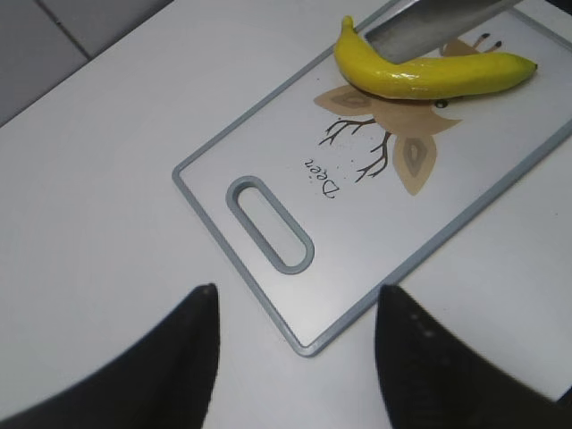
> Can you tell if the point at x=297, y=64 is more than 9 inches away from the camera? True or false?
True.
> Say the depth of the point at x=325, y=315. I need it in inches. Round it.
14 inches.
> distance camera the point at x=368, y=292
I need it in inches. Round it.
14 inches.
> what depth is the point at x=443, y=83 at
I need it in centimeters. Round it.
38 centimeters.
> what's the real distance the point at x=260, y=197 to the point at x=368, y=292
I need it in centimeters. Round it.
13 centimeters.
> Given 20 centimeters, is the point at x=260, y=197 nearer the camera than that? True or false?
False.
